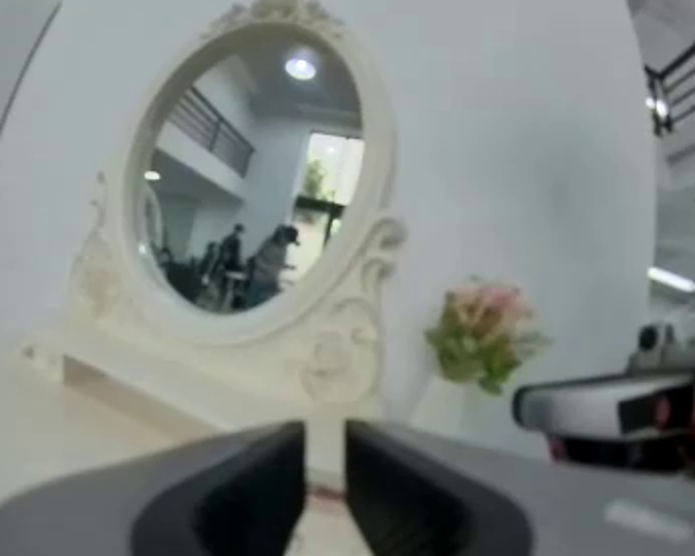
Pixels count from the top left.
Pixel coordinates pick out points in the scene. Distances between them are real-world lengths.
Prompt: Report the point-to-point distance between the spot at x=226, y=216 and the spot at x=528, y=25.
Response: About 0.741 meters apart.

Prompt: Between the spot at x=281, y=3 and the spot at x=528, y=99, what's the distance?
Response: Estimated: 0.505 meters.

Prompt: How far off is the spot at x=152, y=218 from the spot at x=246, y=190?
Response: It comes to 0.217 meters.

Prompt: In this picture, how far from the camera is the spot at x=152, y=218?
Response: 0.534 meters or so.

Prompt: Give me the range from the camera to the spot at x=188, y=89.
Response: Maybe 0.534 meters.

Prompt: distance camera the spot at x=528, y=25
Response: About 0.481 meters from the camera.

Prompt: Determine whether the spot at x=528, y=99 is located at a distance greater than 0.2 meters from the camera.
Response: Yes

